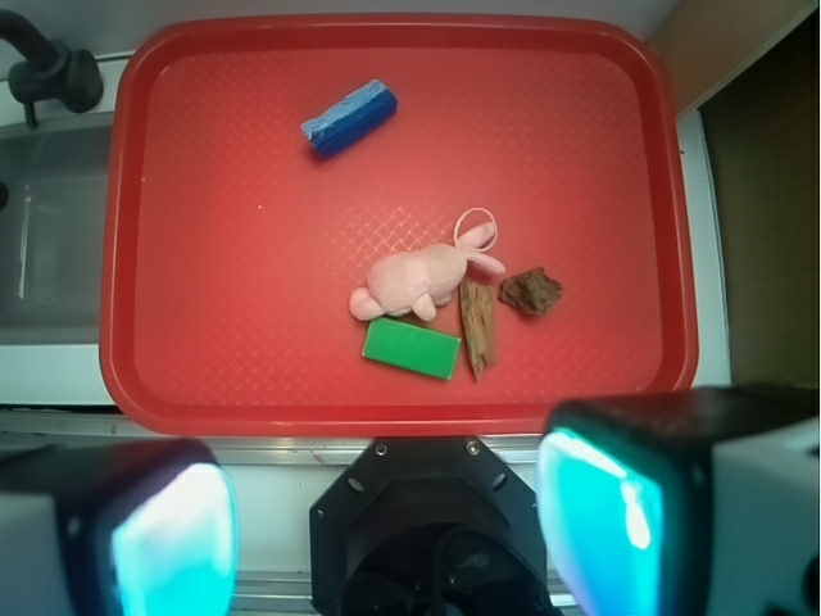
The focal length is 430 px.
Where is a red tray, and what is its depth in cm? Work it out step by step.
Location: (128, 257)
Edges: (105, 226), (686, 226)
Span in pixels = 686 - 105 = 581 px
True span ≈ 42.3 cm
Distance from the camera = focal length * true span / span in pixels = 430 * 42.3 / 581 = 31.3 cm
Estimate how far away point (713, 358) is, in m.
0.317
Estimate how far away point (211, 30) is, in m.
0.307
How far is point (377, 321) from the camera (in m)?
0.292
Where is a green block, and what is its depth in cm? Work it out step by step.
Location: (411, 348)
Edges: (365, 334), (456, 360)
Span in pixels = sqrt((456 - 365)^2 + (360 - 334)^2) = 95 px
True span ≈ 6.4 cm
Distance from the camera = focal length * true span / span in pixels = 430 * 6.4 / 95 = 29.0 cm
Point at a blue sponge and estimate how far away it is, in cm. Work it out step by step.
Location: (348, 118)
Edges: (311, 145), (391, 92)
Span in pixels = sqrt((391 - 311)^2 + (145 - 92)^2) = 96 px
True span ≈ 6.9 cm
Distance from the camera = focal length * true span / span in pixels = 430 * 6.9 / 96 = 30.9 cm
